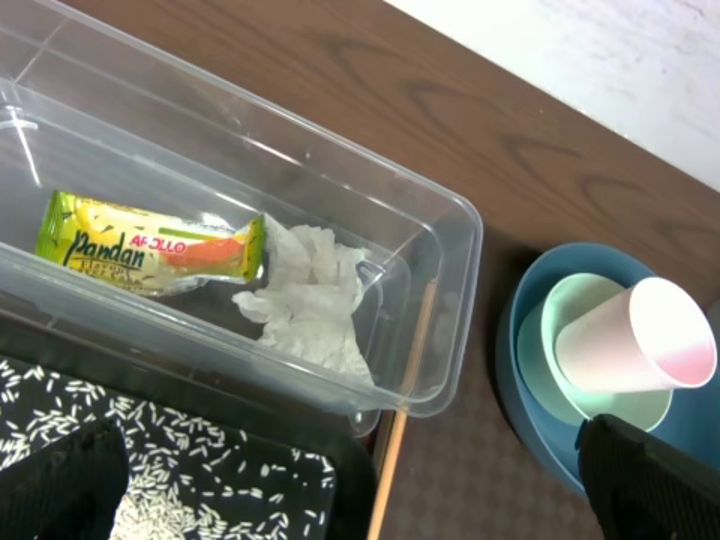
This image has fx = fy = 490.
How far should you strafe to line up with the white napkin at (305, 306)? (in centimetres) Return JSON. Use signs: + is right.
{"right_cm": -2.7}
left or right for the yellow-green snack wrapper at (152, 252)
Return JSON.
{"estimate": "left"}
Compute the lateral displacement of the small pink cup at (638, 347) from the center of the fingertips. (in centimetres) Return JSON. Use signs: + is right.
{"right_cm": 19.0}
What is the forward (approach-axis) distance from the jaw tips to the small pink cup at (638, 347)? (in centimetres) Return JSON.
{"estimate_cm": 19.4}
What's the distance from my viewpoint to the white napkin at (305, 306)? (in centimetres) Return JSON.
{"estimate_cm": 29.2}
